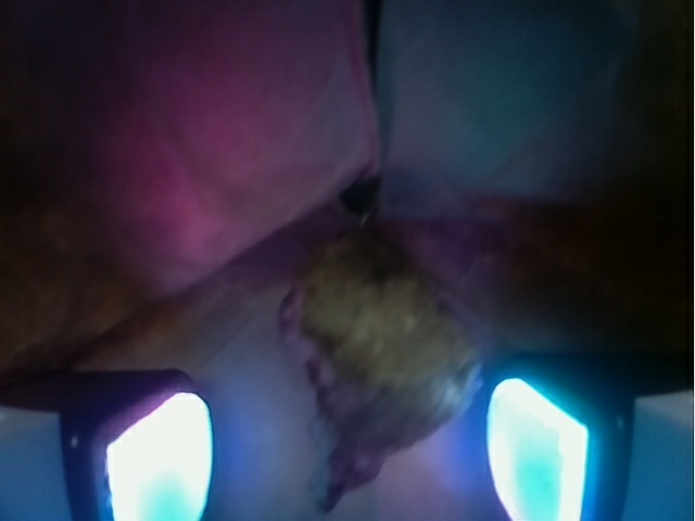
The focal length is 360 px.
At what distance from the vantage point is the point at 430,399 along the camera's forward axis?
0.259 feet

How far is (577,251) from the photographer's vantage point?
0.088 metres

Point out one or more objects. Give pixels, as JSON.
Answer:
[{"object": "rock", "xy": [381, 347]}]

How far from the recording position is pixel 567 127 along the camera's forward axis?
0.085m
